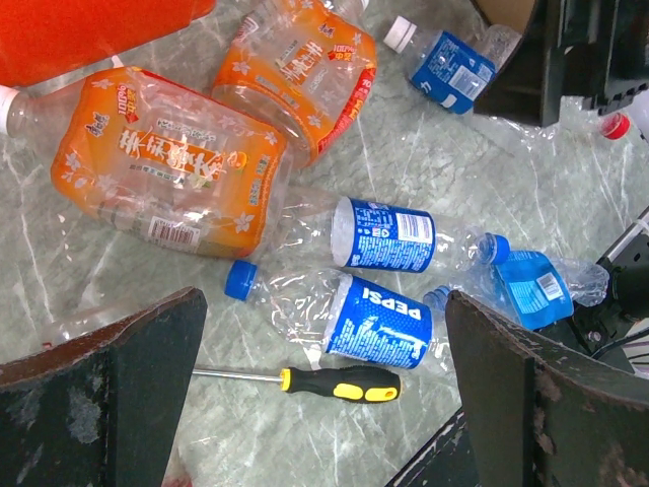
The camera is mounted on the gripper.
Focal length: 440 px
Moving sideways, through which edge could the orange bin at (9,43) leave the frame after the shorter trip: left or right? Answer: left
Suppose the picture is rotated 360 degrees. Which side of the gripper would the blue-labelled bottle at (448,71) then be on, left or right? Answer: right
